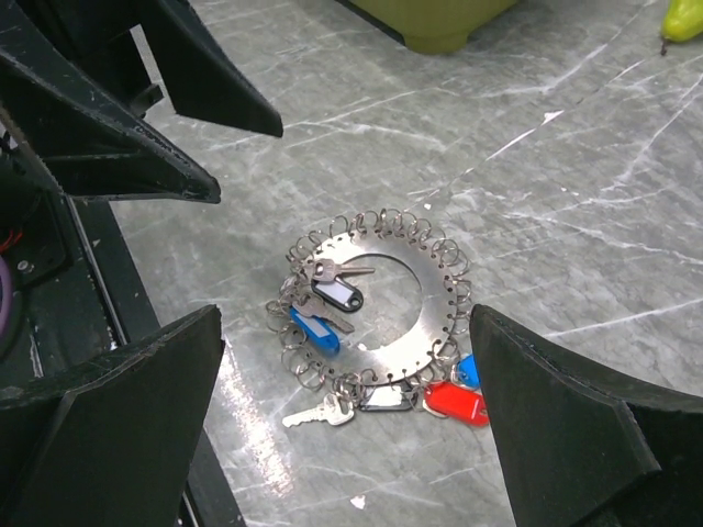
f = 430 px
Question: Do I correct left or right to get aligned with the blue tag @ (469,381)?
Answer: Right.

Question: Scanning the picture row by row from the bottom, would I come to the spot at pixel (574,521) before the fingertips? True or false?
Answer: True.

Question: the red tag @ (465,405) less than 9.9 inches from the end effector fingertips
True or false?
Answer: True.

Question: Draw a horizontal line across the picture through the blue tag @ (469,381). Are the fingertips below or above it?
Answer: Above.

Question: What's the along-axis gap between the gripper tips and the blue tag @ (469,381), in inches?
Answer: ~2.1 inches.

